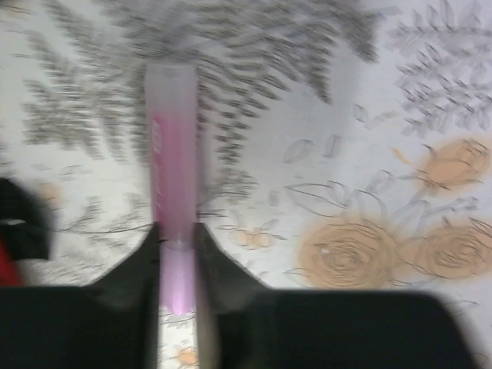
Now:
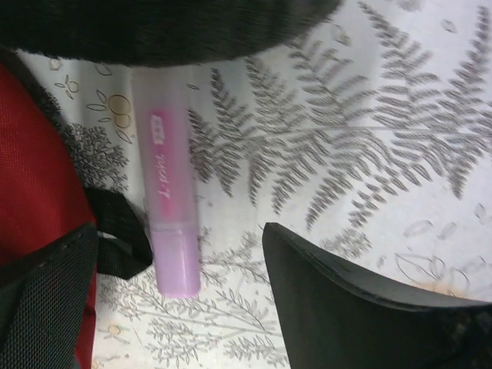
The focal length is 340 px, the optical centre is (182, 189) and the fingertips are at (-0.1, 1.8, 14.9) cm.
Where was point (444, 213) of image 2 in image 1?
[320, 126]
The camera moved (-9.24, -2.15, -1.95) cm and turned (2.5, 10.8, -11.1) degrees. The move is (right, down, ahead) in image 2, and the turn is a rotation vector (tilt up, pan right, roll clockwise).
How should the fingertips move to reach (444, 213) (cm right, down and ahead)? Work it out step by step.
Match in image 1: (320, 126)
Lens distortion: small
Without the rotation = (320, 126) rotated by (-2.5, -10.8, 11.1) degrees = (257, 164)
Shift in x = 257 − 444 = -187 px
Pixels from centre = 257 − 182 = 75 px
Depth = (focal length × move right − pixels from centre × move ahead) / shift = (340 × (-9.24) − 75 × (-1.95)) / (-187) = (-3141.6 − (-146.25)) / (-187) = -2995.35 / (-187) = 16.0 cm
Right of the camera ≈ 12.5 cm
Down from the camera ≈ 1.1 cm
From the fingertips = (right, down, depth) − fingertips = (12.5, 1.1, 16.0) − (-0.1, 1.8, 14.9) = (12.6, -0.7, 1.1) cm
Would the fingertips close on that exact spot? no
